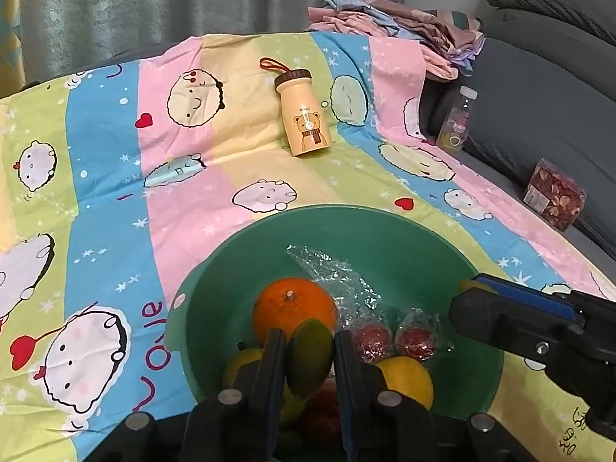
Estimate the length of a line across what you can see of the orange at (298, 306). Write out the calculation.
Real span ≈ 6.1 cm
Edge pixels: (251, 315), (333, 301)
Span in pixels = sqrt((333 - 251)^2 + (315 - 301)^2) = 83 px
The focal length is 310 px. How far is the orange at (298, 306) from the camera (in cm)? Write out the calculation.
Depth = focal length * real span / span in pixels = 310 * 6.1 / 83 = 22.8 cm
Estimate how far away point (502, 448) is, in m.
0.053
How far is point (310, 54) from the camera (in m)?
0.477
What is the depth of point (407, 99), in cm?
59.6
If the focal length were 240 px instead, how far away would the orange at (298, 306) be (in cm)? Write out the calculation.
Depth = focal length * real span / span in pixels = 240 * 6.1 / 83 = 17.6 cm
